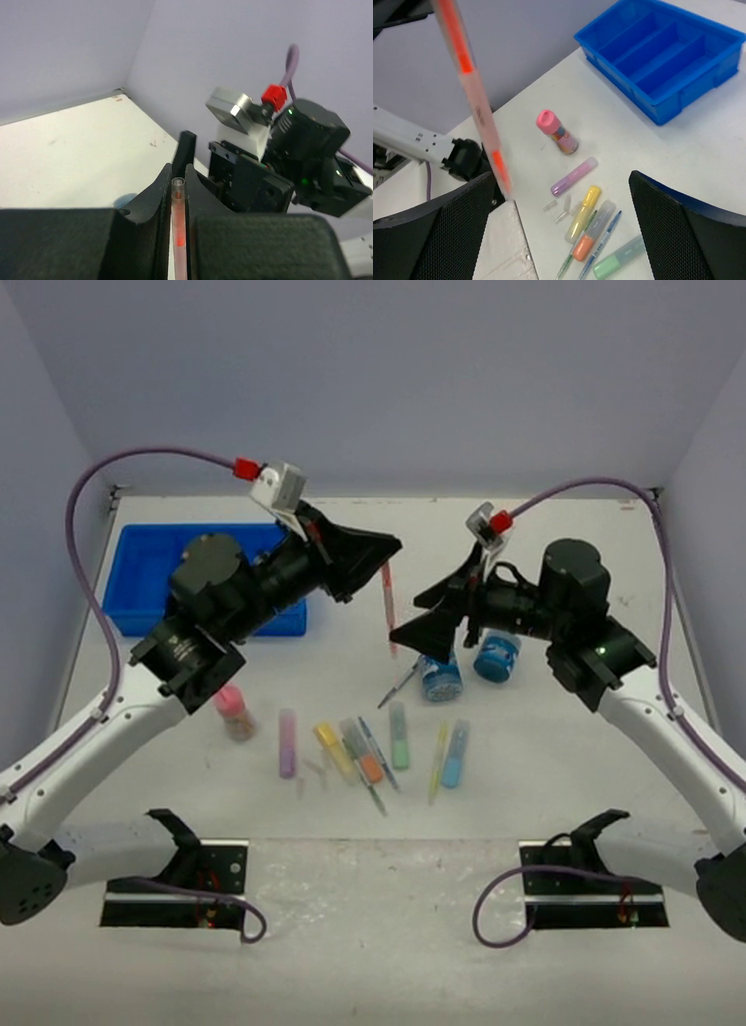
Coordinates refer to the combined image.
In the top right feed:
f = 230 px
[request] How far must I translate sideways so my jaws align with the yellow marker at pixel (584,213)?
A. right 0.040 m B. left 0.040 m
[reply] A
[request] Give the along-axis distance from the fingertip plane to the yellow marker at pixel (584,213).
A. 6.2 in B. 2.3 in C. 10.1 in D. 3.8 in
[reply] D
